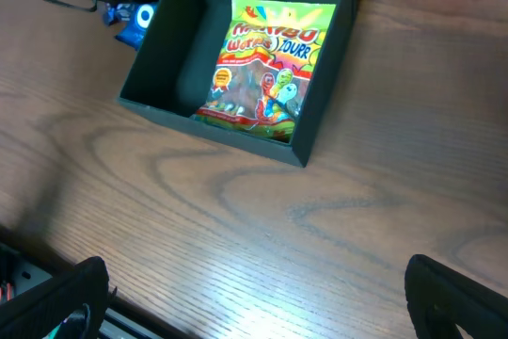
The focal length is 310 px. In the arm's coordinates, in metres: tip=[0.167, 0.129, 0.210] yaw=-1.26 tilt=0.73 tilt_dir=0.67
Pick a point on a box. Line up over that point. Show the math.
Box: at (167, 83)
Where the gripper would land: (319, 256)
Error right in the picture ≈ -0.175 m
Error up in the picture ≈ 0.205 m
Picture right, in the arm's axes = (cos(yaw), sin(yaw)) = (cos(-1.26), sin(-1.26)) = (0.306, -0.952)
Picture up, in the arm's axes = (-sin(yaw), cos(yaw)) = (0.952, 0.306)
Move = error right · picture right + error up · picture up = -0.175 · (0.306, -0.952) + 0.205 · (0.952, 0.306) = (0.142, 0.229) m
New position = tip + move = (0.167, 0.129) + (0.142, 0.229) = (0.309, 0.358) m
Length of the move = √(0.142² + 0.229²) = 0.269 m
Lined up before moving (within 0.02 m)? 0.269 ≥ 0.02, so no
